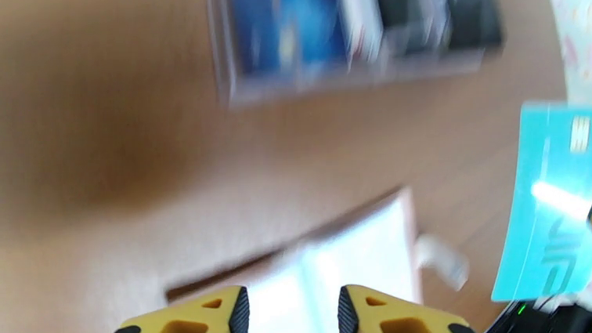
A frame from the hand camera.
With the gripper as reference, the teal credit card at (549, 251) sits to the right.
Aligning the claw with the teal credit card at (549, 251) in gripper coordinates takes 4.7 inches right and 0.8 inches down.
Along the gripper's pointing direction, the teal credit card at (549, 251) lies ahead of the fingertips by 0.7 inches.
